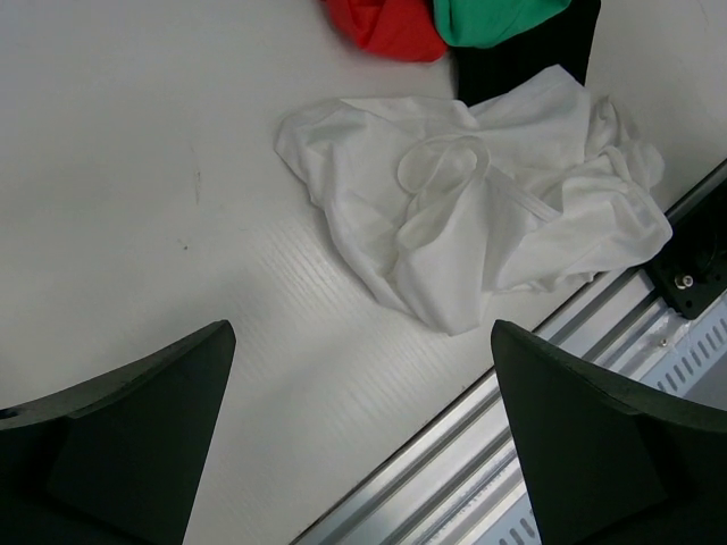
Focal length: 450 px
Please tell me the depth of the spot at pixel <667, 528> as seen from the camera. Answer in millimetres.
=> 68
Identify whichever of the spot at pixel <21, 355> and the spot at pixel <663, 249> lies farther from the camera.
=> spot at pixel <663, 249>
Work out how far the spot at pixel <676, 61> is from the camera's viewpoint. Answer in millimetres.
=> 399
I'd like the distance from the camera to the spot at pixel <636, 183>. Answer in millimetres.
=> 364
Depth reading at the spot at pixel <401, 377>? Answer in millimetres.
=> 323
